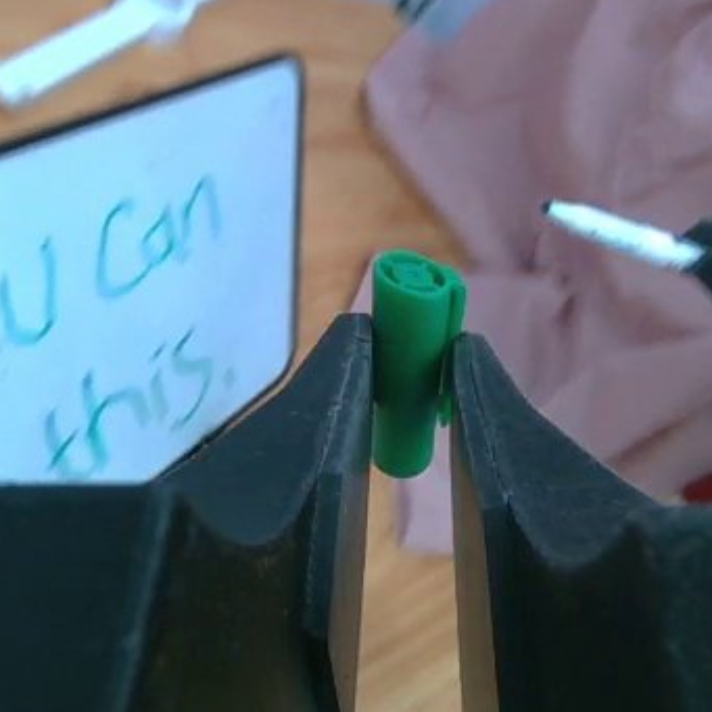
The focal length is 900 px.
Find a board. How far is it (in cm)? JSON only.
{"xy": [11, 320], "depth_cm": 35.5}
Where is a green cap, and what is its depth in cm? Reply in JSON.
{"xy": [416, 285], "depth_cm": 13.5}
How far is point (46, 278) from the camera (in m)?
0.365
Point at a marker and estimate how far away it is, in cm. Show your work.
Position in the image: (656, 247)
Edges: (546, 209), (696, 260)
Apparent span = √((696 - 546)² + (260 - 209)²) = 158 px
True span ≈ 4.7 cm
Depth = focal length × true span / apparent span = 900 × 4.7 / 158 = 26.8 cm
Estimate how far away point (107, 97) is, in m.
0.656
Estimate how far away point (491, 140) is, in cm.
82.5
